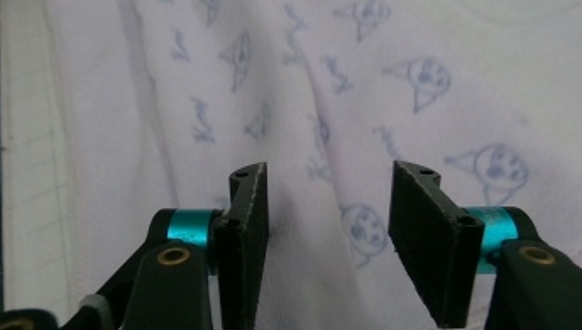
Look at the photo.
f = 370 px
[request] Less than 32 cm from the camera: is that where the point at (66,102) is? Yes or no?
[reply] Yes
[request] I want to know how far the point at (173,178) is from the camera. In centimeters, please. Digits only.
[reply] 17.0
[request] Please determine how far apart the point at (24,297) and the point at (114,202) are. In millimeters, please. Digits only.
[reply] 53
